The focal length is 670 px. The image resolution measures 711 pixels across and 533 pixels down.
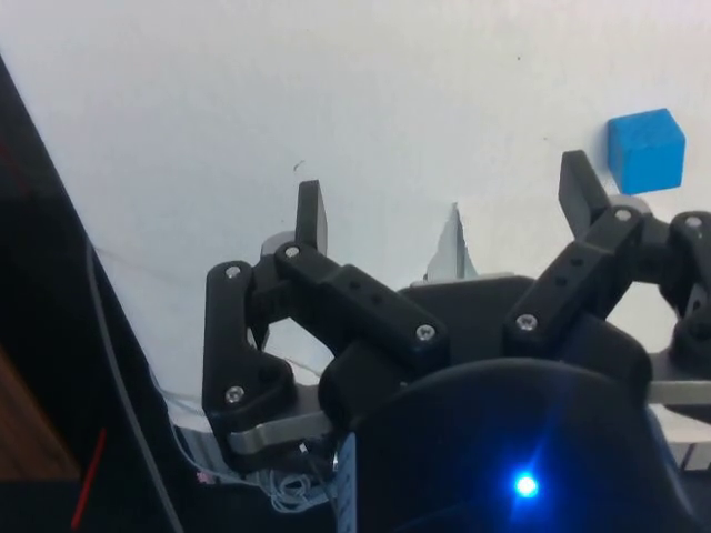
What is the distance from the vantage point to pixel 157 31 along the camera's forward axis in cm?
55.0

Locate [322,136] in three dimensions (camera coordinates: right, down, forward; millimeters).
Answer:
(-32, -129, 611)

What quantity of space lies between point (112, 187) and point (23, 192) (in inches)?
38.33

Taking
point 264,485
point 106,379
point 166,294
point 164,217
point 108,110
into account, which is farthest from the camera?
point 106,379

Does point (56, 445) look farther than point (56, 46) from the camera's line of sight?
Yes

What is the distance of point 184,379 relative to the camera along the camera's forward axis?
858mm

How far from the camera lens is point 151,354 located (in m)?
0.829

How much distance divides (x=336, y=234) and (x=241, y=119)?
0.153 metres

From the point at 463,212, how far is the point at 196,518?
26.69 inches

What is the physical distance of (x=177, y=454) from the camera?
109.7cm

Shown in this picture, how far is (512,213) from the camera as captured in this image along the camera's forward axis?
2.176 feet

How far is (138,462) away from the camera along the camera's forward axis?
1.121 meters

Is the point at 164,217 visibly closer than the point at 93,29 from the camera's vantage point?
No

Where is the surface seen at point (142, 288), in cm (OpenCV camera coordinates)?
(-23.8, 1.1, 75.0)

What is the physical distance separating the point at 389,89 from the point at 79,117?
0.276m

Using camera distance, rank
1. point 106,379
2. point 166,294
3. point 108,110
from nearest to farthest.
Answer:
point 108,110, point 166,294, point 106,379

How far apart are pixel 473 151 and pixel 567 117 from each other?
0.276 feet

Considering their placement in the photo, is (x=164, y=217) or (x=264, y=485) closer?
(x=164, y=217)

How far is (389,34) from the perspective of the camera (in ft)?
1.791

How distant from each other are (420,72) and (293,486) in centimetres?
66.5

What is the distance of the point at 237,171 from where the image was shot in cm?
64.0

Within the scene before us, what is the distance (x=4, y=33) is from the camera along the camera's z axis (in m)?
0.554

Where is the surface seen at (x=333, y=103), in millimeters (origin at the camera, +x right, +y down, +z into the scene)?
(-21, -152, 588)
